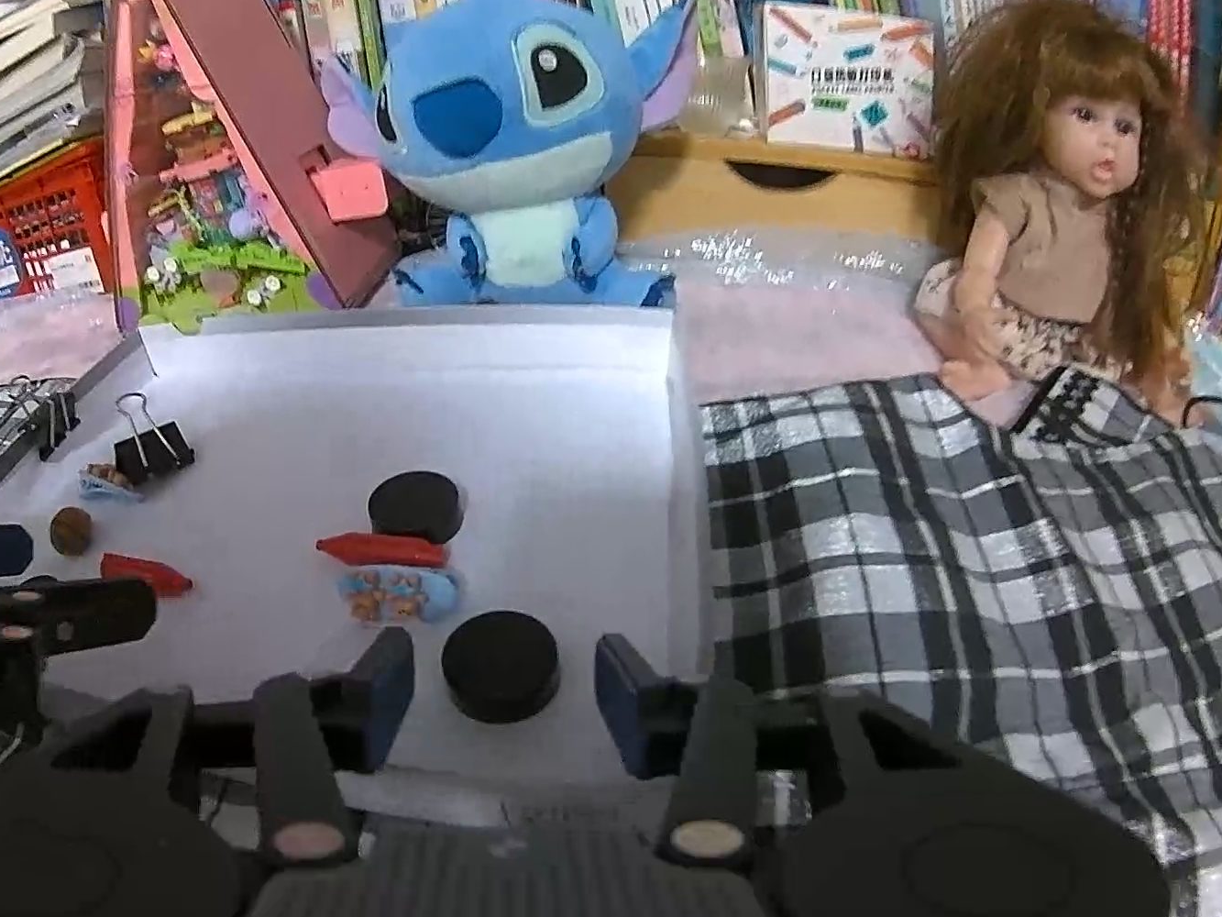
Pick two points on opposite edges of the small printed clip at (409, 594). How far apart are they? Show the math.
Physical size ≈ 3.8 cm
Endpoints: (343, 594), (459, 594)
Size in pixels = 459 - 343 = 116 px
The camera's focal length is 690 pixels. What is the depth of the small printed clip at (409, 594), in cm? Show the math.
Distance from the camera = focal length * physical size / size in pixels = 690 * 3.8 / 116 = 22.6 cm
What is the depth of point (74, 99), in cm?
38.9
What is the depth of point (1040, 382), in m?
0.282
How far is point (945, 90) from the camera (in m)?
0.290
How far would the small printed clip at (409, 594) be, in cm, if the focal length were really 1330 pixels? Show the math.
Distance from the camera = focal length * physical size / size in pixels = 1330 * 3.8 / 116 = 43.6 cm
